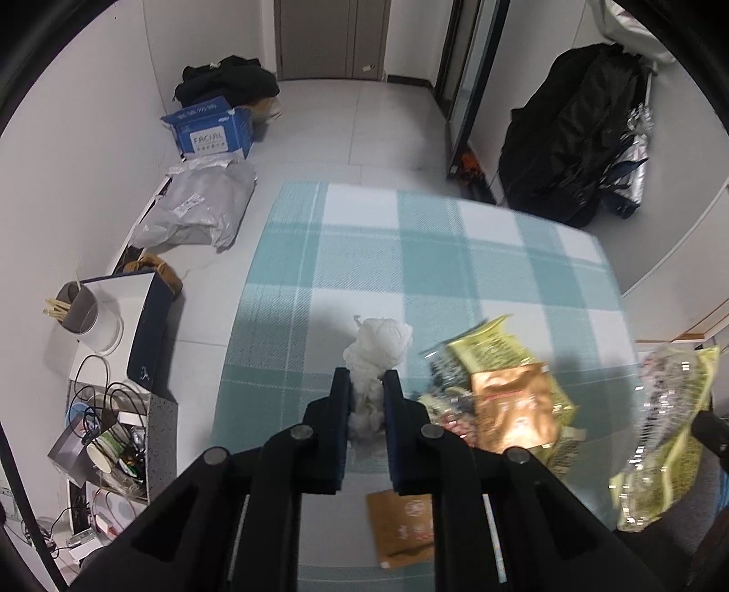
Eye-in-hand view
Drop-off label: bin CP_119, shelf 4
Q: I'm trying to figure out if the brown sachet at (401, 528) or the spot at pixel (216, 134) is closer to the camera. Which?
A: brown sachet at (401, 528)
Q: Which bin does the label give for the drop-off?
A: CP_119
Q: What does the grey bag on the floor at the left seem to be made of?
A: Thin plastic
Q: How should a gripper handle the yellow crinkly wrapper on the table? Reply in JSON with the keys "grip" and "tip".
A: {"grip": "light pinch on a raised fold or edge", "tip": "lift slowly, as the thin wrapper can slip or tear"}
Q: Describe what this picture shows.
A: A black gripper holds a crumpled white tissue above a table with a teal and white checked cover, where shiny wrappers lie, with a black backpack and other belongings around the room.
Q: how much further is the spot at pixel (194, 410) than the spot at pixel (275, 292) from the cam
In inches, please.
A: 12.6
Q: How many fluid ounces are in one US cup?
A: 8 fluid ounces
